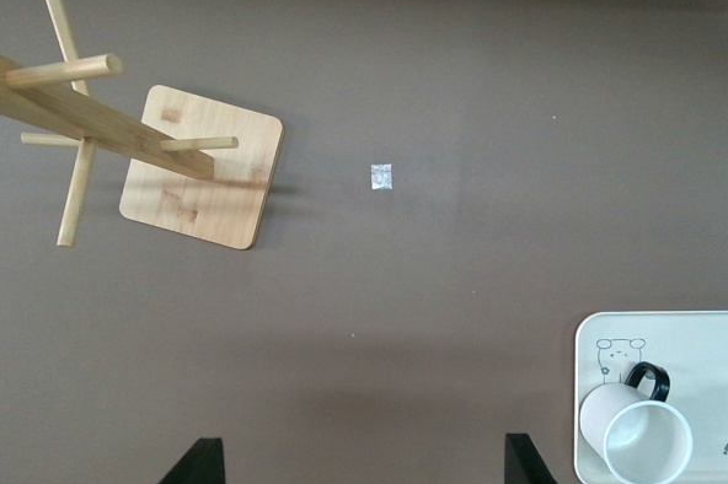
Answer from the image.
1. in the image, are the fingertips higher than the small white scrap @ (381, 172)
No.
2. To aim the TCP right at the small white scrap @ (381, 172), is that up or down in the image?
up
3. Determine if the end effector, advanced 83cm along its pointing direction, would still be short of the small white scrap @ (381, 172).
No.
